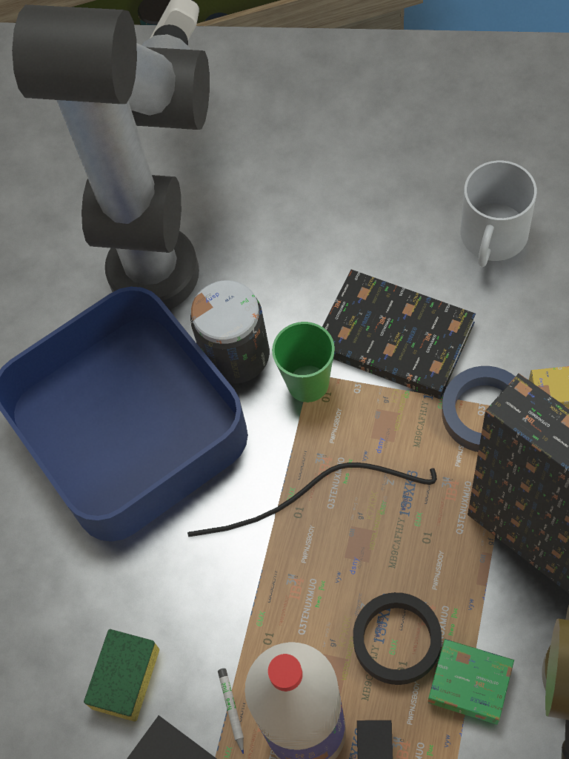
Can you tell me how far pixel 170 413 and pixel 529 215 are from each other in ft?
1.70

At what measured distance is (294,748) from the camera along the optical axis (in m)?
1.18

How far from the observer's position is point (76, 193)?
1.69m

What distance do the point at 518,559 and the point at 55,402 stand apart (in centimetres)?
61.1

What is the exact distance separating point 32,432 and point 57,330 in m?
0.14

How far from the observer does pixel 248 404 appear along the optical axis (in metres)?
1.53

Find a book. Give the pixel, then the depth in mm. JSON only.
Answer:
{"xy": [397, 333], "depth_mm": 1527}

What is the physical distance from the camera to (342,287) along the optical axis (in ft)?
5.13

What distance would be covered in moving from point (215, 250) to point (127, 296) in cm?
15.8

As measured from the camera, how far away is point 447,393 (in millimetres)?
1485

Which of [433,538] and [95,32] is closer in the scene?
[95,32]

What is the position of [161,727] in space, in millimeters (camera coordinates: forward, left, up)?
(1327, 135, -382)

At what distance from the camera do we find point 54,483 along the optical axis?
1.42 metres

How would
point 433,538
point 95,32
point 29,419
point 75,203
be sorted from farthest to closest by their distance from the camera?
1. point 75,203
2. point 29,419
3. point 433,538
4. point 95,32

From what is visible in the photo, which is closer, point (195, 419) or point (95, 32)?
point (95, 32)

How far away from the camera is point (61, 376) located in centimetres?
156.3

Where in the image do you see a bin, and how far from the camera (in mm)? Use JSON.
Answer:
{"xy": [122, 412], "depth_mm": 1533}

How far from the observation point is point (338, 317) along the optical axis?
154.4cm

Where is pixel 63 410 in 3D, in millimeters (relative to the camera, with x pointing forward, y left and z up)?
(1541, 282, -39)
